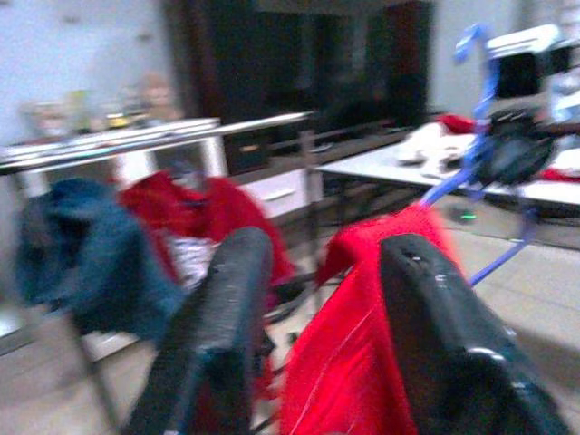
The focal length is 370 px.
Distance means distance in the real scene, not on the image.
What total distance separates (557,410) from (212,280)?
0.064 meters

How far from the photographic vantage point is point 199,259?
2.954 ft

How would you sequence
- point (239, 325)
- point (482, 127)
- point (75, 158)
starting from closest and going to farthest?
point (239, 325) → point (482, 127) → point (75, 158)

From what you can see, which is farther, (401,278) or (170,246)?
(170,246)

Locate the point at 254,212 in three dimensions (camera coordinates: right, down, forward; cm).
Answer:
(-9.3, -0.9, 86.9)

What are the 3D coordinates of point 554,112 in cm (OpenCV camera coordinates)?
(20.7, -8.2, 29.0)

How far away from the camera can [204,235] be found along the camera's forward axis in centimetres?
89.7

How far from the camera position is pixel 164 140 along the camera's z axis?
82.2cm

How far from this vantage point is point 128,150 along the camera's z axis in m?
0.800

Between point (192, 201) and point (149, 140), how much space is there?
170 millimetres

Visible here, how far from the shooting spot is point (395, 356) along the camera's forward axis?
86 mm

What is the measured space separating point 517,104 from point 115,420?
3.285 ft

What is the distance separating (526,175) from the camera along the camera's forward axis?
275 millimetres

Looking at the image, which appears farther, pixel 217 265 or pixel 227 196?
pixel 227 196

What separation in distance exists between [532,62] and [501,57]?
0.023m

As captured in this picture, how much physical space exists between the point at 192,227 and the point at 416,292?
85.9cm

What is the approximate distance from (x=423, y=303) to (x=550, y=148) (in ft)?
0.915

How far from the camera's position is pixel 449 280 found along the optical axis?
71 mm

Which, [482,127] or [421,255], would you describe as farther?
[482,127]

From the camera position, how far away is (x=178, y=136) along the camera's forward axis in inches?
33.11

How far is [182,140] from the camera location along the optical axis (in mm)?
869

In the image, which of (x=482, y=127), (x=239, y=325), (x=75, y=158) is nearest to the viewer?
(x=239, y=325)

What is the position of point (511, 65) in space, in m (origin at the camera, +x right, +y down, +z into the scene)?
(0.176, -0.122, 0.296)
